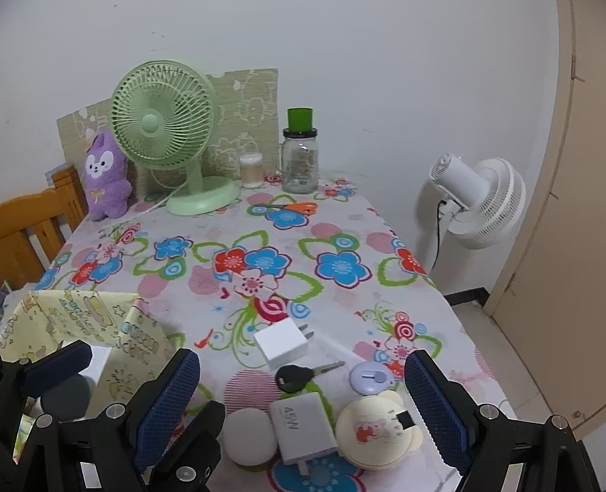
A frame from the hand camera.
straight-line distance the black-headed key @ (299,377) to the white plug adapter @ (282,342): 40 mm
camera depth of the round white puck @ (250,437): 191 mm
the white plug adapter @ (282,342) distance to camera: 268 mm
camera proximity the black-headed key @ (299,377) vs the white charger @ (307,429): the white charger
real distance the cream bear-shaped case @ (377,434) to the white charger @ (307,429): 65 mm
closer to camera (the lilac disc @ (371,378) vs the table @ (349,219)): the lilac disc
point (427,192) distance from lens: 839 mm
